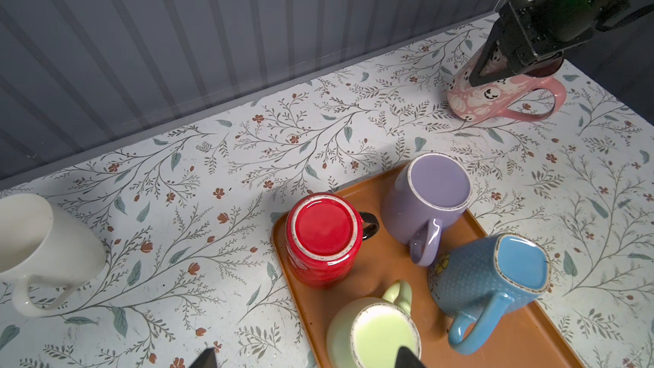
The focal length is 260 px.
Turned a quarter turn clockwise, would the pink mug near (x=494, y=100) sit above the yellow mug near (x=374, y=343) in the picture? no
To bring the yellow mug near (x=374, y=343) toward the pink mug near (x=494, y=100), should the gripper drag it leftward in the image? no
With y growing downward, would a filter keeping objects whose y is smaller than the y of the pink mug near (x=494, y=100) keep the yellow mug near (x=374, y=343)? no
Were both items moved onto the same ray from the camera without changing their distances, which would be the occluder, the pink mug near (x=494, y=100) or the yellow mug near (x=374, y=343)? the yellow mug
